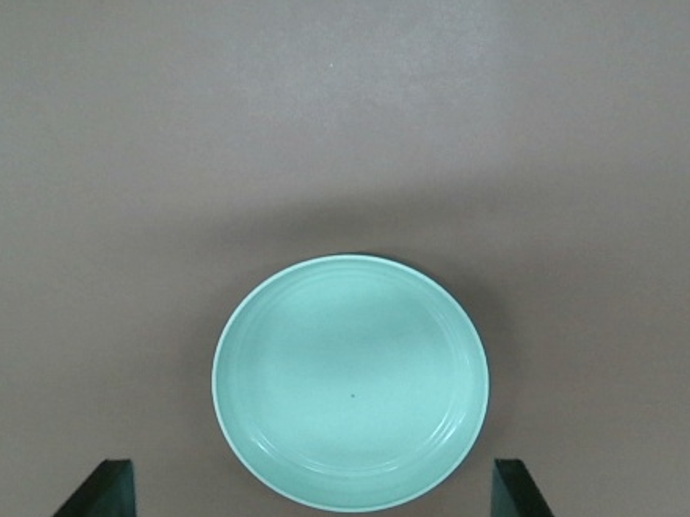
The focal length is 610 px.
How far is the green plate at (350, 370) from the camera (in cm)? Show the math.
Physical size ≈ 19.7 cm
Edge pixels: (214, 383), (488, 383)
Size in the image = 488 - 214 = 274 px
Distance = focal length · physical size / size in the image = 610 · 19.7 / 274 = 43.9 cm
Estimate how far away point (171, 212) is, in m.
0.44
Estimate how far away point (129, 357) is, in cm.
46.1
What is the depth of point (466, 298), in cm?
44.5
